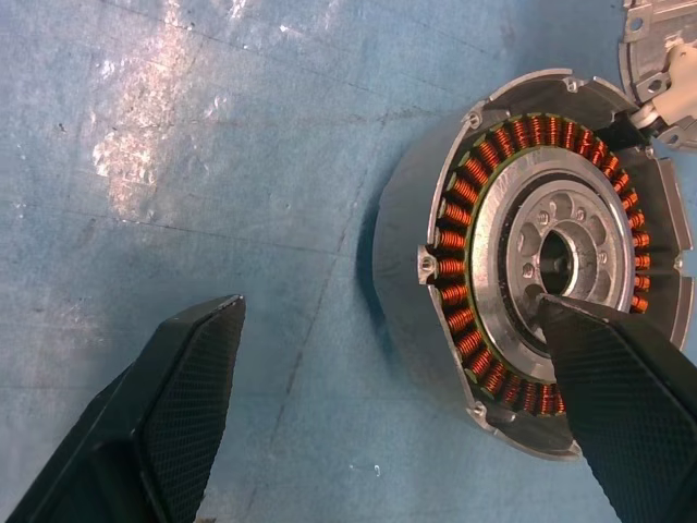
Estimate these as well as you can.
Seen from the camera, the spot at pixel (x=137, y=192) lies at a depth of 10 cm.
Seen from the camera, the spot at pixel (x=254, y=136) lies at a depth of 11 cm.
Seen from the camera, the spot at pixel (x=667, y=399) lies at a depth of 6 cm.
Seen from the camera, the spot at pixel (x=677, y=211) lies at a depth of 12 cm.
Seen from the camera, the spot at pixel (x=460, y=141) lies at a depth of 10 cm.
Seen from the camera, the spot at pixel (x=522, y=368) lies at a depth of 11 cm.
